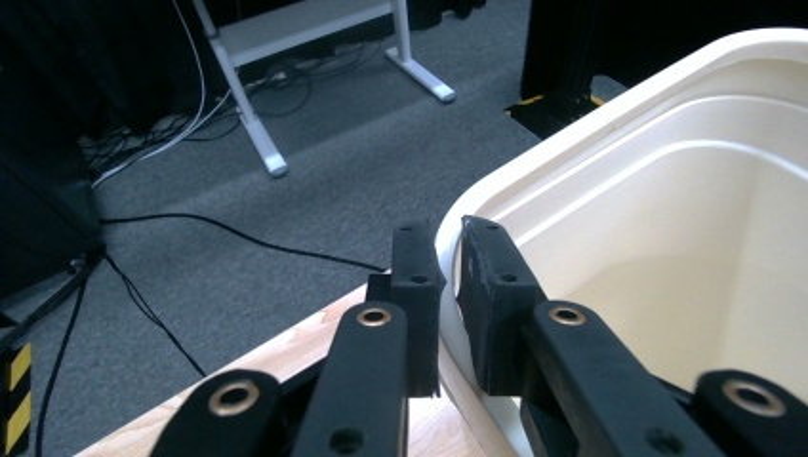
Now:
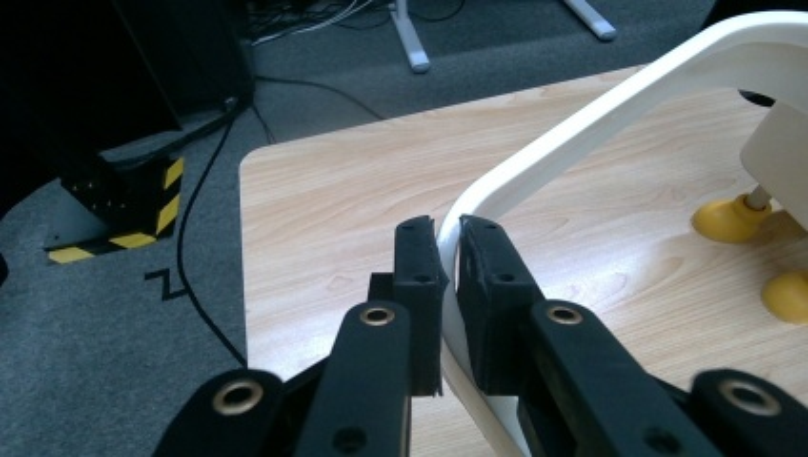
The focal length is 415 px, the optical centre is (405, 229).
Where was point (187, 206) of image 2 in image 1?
[42, 404]
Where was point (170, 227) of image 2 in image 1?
[24, 438]
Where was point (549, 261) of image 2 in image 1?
out of view
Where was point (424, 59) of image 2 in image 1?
[280, 162]
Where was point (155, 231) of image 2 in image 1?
[4, 450]
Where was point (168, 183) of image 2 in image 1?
[15, 382]
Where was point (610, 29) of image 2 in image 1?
[449, 91]
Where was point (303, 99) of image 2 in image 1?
[163, 235]
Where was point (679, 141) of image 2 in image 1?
hidden
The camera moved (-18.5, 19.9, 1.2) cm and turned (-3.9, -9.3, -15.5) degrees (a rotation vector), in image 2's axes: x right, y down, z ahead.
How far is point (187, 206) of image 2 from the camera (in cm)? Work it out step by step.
In image 1: (42, 404)
Lens distortion: small
Without the rotation = (42, 404) rotated by (3.9, 9.3, 15.5) degrees = (127, 273)
Shift in y = 273 - 206 = 67 px
Pixels from centre = 273 - 229 = 44 px
Depth = (focal length * move down - pixels from centre * move ahead) / shift = (415 * 19.9 - 44 * 1.2) / 67 = (8258.5 - 52.8) / 67 = 8205.7 / 67 = 122.5 cm
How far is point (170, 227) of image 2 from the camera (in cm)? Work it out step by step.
In image 1: (24, 438)
Lens distortion: small
Without the rotation = (24, 438) rotated by (3.9, 9.3, 15.5) degrees = (108, 297)
Shift in y = 297 - 227 = 70 px
Pixels from centre = 297 - 229 = 68 px
Depth = (focal length * move down - pixels from centre * move ahead) / shift = (415 * 19.9 - 68 * 1.2) / 70 = (8258.5 - 81.6) / 70 = 8176.9 / 70 = 116.8 cm
